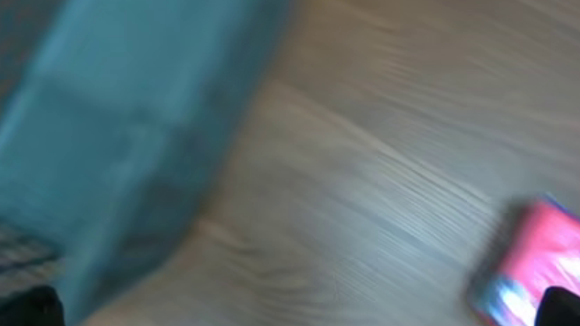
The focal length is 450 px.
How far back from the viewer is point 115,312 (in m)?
0.460

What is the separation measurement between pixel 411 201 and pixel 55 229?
1.179ft

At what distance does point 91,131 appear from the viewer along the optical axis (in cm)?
46.5

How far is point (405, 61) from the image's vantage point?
48.5 cm

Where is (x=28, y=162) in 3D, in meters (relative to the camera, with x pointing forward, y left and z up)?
(0.467, 0.271, 0.001)

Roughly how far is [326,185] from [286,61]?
142mm

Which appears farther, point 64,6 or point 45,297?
point 64,6

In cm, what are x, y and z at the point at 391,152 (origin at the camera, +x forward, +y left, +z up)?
(47.0, -10.5, 1.1)

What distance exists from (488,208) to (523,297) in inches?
3.84

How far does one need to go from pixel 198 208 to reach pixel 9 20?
0.261m

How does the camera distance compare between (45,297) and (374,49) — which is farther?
(374,49)

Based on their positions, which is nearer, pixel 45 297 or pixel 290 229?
pixel 45 297

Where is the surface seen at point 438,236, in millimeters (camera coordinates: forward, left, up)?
(454, -148, -73)

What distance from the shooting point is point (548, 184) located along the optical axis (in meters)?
0.456

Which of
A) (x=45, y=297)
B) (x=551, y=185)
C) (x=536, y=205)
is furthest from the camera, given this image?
(x=551, y=185)

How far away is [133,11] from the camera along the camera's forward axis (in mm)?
485

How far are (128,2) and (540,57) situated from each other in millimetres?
446

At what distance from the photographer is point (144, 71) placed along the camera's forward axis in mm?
472

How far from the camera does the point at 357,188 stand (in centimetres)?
46.6

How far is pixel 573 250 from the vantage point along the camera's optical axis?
1.279 ft

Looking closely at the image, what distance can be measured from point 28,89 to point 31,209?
128 mm

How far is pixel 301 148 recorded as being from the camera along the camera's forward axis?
1.563ft

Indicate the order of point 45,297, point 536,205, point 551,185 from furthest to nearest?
1. point 551,185
2. point 536,205
3. point 45,297
